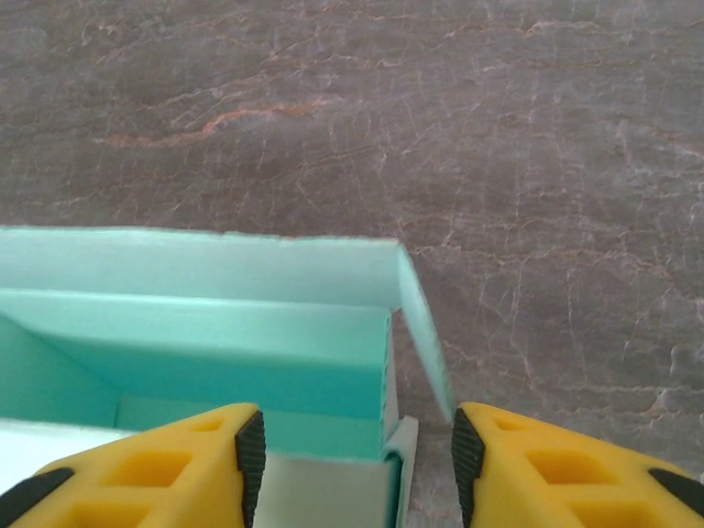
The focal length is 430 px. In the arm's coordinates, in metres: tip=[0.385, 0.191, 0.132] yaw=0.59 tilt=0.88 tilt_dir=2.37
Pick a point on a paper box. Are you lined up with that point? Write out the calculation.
Paper box: at (135, 329)
Where the gripper would land, going straight down: (418, 431)
Error right in the picture ~ -0.090 m
Error up in the picture ~ 0.034 m
Picture right, in the arm's axes = (cos(yaw), sin(yaw)) = (cos(0.59), sin(0.59)) = (0.831, 0.556)
Picture up, in the arm's axes = (-sin(yaw), cos(yaw)) = (-0.556, 0.831)
Move = error right * picture right + error up * picture up = -0.090 * (0.831, 0.556) + 0.034 * (-0.556, 0.831) = (-0.094, -0.022) m
Goal = tip + move = (0.385, 0.191) + (-0.094, -0.022) = (0.291, 0.169) m
Length of the move = sqrt((-0.094)**2 + (-0.022)**2) = 0.097 m
Lined up (within 0.02 m)? 0.097 >= 0.02, so no
